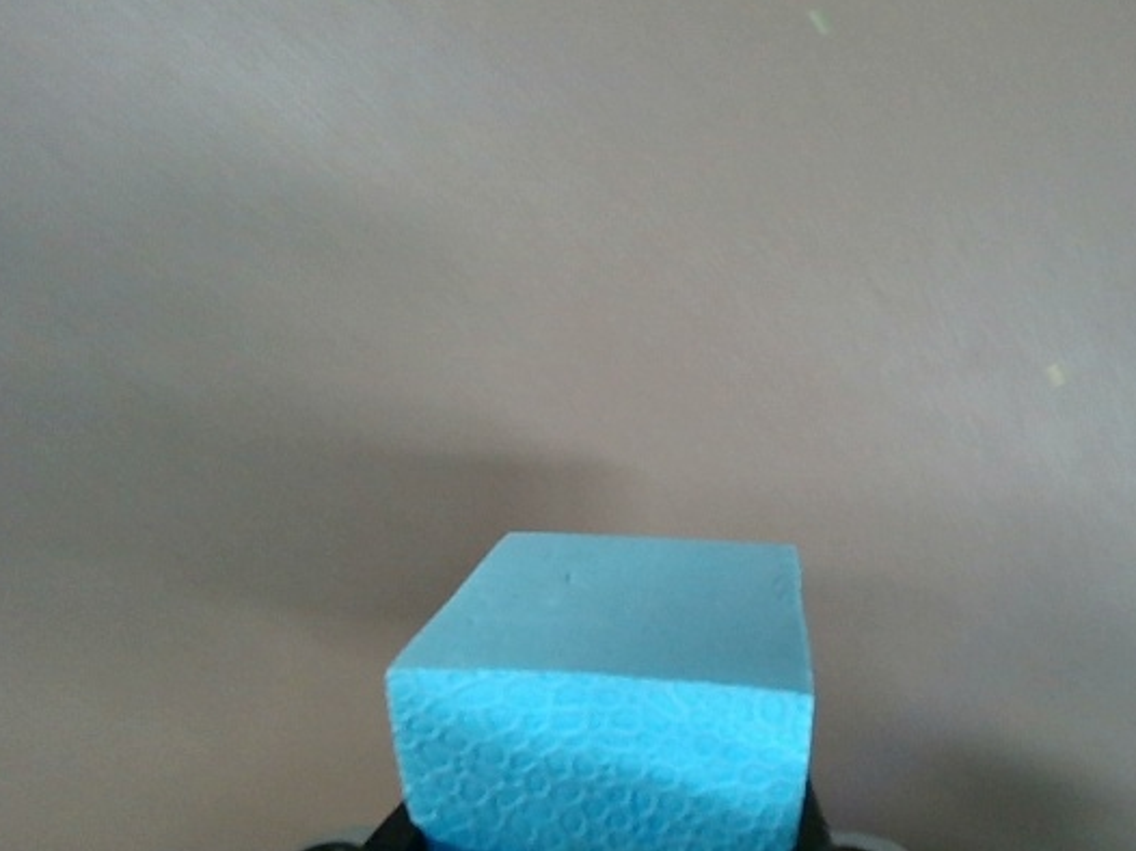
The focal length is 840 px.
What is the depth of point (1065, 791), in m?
0.28
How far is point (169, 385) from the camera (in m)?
0.24
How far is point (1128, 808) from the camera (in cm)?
28.1
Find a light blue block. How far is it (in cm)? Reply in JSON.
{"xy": [603, 703], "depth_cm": 11.4}
